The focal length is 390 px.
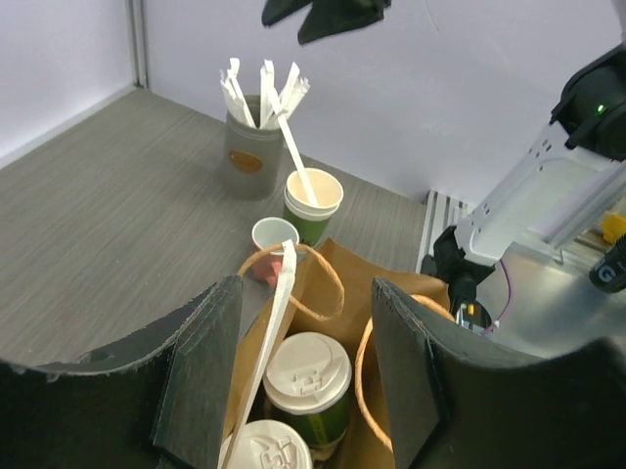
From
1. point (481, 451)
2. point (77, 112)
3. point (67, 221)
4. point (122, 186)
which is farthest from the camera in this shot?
point (77, 112)

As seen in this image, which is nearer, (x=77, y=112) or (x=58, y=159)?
(x=58, y=159)

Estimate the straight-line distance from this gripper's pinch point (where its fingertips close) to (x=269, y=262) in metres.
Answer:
0.396

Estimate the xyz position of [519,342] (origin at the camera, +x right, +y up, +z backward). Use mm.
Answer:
(346, -178, -640)

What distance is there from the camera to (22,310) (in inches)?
18.95

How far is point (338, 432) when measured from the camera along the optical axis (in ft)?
1.282

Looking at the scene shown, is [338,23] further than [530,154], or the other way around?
[530,154]

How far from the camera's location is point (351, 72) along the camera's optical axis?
2.459 ft

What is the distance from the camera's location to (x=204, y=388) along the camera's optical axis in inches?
3.86

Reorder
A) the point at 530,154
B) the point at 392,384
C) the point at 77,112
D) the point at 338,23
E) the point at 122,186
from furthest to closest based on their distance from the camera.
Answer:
the point at 77,112, the point at 122,186, the point at 530,154, the point at 338,23, the point at 392,384

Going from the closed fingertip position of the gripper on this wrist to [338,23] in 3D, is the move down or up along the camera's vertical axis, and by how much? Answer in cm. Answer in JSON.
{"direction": "up", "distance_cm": 22.1}

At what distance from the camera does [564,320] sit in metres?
0.698

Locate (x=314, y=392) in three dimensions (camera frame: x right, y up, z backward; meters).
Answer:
(0.001, -0.145, -0.357)

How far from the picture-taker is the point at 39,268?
0.524 m

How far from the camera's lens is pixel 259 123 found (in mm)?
669

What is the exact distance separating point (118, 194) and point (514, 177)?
1.970ft

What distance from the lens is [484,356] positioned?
0.236 ft

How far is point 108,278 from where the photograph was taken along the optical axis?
538 mm

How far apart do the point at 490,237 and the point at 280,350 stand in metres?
0.307

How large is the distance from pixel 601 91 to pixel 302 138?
599mm

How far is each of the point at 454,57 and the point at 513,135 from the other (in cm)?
19.2

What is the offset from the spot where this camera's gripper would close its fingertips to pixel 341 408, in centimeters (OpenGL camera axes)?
(3.1, -15.1, -22.6)

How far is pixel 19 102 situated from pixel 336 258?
66.4 cm

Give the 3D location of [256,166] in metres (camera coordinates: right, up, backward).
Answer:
(-0.097, 0.119, -0.653)

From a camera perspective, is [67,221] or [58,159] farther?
[58,159]

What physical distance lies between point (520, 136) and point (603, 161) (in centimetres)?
37.1

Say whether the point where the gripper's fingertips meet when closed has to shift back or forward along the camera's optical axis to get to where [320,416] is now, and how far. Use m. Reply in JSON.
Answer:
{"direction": "forward", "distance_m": 0.213}
